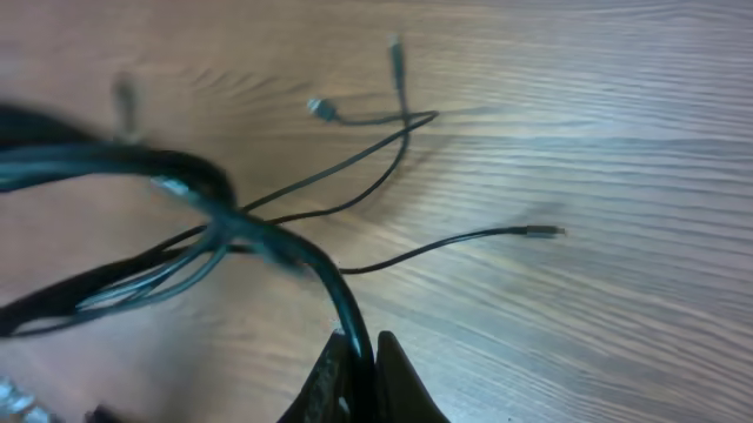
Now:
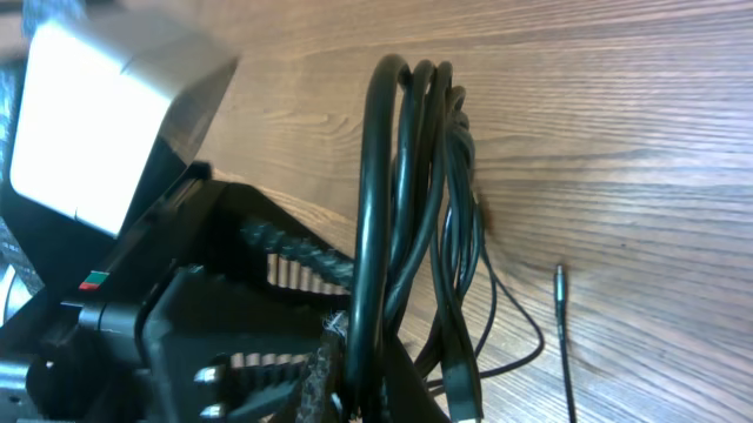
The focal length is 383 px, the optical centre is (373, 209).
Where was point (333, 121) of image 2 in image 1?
[191, 73]
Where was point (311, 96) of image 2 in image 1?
[164, 42]
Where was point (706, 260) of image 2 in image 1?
[528, 198]
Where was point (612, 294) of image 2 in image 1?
[461, 233]
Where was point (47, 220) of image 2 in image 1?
out of view
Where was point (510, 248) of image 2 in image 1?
[376, 199]
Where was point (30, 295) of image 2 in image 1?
out of view
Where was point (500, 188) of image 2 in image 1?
[367, 142]
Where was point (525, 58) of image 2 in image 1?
[389, 17]
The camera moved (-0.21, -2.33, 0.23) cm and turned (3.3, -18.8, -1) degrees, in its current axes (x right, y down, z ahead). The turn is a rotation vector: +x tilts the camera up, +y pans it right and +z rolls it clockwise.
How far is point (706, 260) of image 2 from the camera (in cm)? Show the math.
Same point in image 1: (528, 198)
Lens distortion: small
With the camera's turn undone = (528, 198) rotated by (-3.3, 18.8, 1) degrees = (704, 225)
Disparity in y = 225 - 260 = -35 px
Pixels from centre = 225 - 209 = 16 px
Depth = (focal length × move down - pixels from centre × move ahead) / disparity = (383 × (-2.33) - 16 × 0.23) / (-35) = (-892.39 - 3.68) / (-35) = -896.07 / (-35) = 25.6 cm
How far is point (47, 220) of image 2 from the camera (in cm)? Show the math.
Same point in image 1: out of view, so can't triangulate
Depth by eye ≈ 11.7 cm
